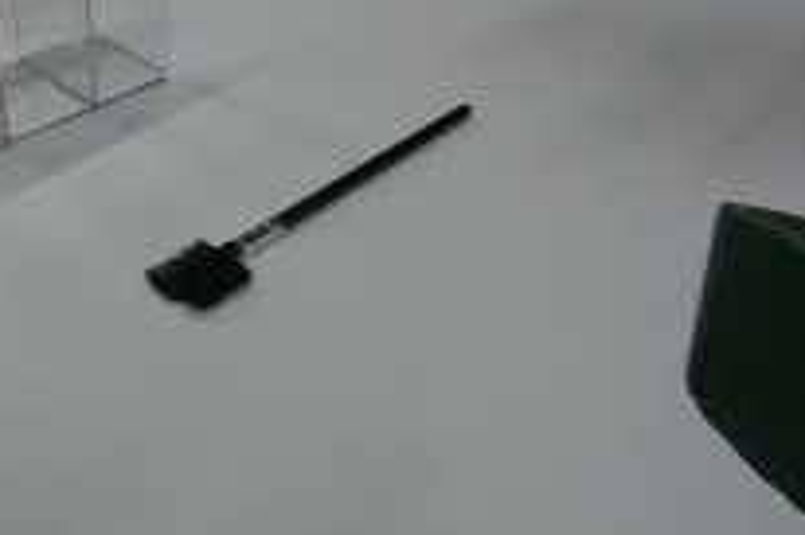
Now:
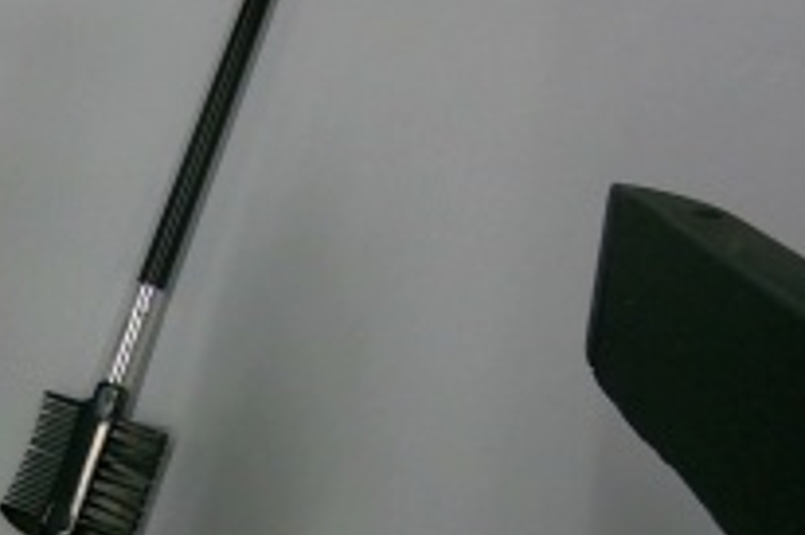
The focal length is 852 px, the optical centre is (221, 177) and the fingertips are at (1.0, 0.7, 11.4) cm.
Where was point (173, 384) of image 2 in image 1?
[269, 264]
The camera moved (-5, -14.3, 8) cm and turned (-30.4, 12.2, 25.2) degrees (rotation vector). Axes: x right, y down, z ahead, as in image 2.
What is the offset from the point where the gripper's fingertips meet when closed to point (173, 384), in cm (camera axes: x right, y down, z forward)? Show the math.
Same point in image 1: (269, 264)
Lens distortion: small
Corrected for the turn = (269, 264) rotated by (30.4, -12.2, -25.2) degrees = (12, -189)
Shift in y = -189 − 384 = -573 px
Pixels from centre = -189 − 177 = -366 px
Depth = (focal length × move down − pixels from centre × move ahead) ÷ shift = (852 × (-14.3) − (-366) × 8) ÷ (-573) = (-12183.6 − (-2928)) ÷ (-573) = -9255.6 ÷ (-573) = 16.2 cm
Right of the camera = (x − centre x) × depth ÷ focal length = (173 − 221) × 16.2 ÷ 852 = -0.9 cm
Down from the camera = (y − centre y) × depth ÷ focal length = (384 − 177) × 16.2 ÷ 852 = 3.9 cm
From the fingertips = (right, down, depth) − fingertips = (-0.9, 3.9, 16.2) − (1.0, 0.7, 11.4) = (-1.9, 3.2, 4.8) cm
Between the fingers? no
